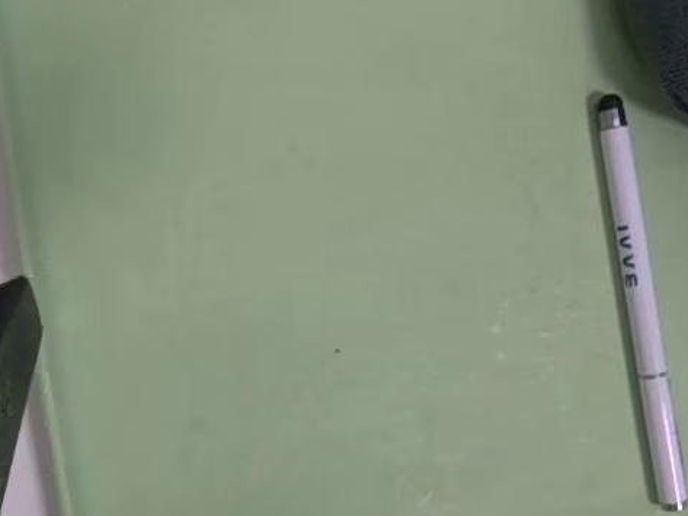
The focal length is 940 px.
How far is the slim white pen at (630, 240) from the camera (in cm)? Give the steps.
True size ≈ 13.9 cm
Edges: (607, 95), (673, 511)
Size in pixels = sqrt((673 - 607)^2 + (511 - 95)^2) = 421 px
Depth = focal length * true size / size in pixels = 940 * 13.9 / 421 = 31.0 cm
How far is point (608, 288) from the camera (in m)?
0.311
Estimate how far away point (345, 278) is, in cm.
29.5
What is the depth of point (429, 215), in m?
0.299
